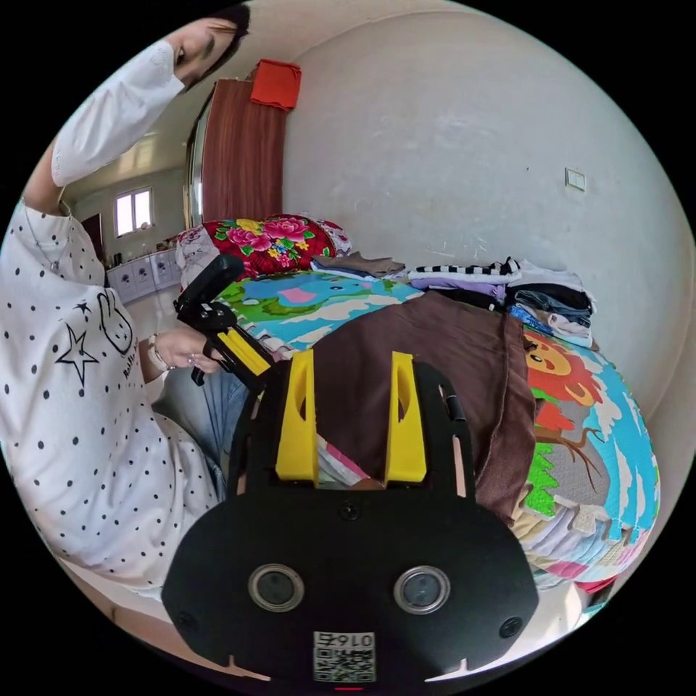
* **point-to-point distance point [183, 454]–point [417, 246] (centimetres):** 127
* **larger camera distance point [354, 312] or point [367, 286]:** point [367, 286]
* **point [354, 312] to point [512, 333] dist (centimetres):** 41
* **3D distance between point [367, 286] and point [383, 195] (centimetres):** 70
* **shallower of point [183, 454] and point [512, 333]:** point [183, 454]
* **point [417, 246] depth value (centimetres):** 102
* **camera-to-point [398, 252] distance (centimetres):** 111
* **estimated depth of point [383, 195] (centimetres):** 99
